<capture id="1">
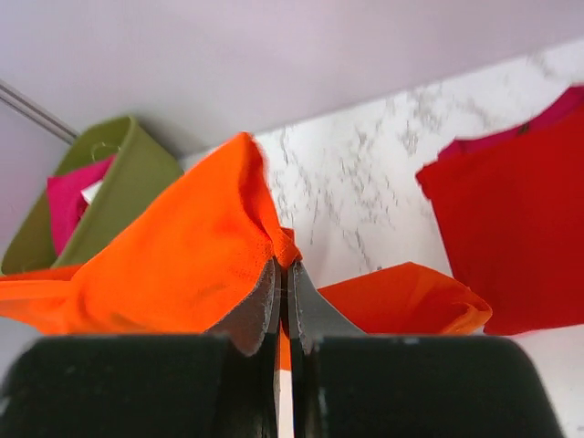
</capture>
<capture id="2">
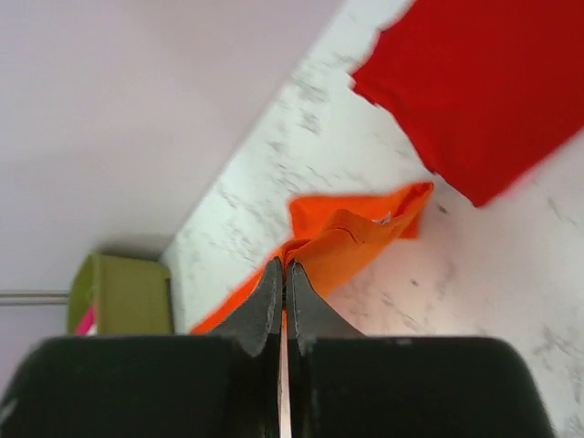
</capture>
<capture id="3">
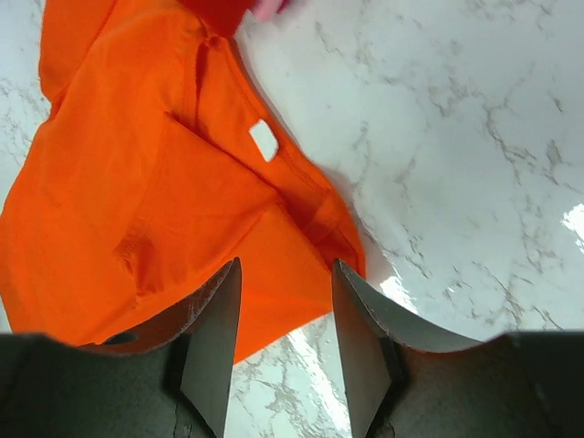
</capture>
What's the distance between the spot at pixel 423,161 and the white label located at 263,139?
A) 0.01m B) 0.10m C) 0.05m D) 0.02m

B

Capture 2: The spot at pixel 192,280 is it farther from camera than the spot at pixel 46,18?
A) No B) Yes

B

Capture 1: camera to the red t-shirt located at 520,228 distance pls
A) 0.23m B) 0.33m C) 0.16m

B

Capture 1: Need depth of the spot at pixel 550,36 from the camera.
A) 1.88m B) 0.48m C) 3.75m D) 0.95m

B

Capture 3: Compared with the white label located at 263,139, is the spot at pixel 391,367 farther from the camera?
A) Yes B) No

B

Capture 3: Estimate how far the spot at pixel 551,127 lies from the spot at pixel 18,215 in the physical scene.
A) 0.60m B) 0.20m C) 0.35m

A

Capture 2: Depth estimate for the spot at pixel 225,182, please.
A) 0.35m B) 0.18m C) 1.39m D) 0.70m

D

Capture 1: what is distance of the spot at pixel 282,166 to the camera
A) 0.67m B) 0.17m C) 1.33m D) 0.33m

A

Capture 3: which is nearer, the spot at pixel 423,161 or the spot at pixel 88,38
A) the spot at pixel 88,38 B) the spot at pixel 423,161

B

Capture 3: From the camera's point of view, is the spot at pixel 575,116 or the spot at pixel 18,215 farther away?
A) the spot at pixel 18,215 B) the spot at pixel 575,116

A

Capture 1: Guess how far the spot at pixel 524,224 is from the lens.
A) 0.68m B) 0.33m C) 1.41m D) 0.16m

B

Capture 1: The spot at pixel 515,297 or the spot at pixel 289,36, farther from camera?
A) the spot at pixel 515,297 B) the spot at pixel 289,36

B

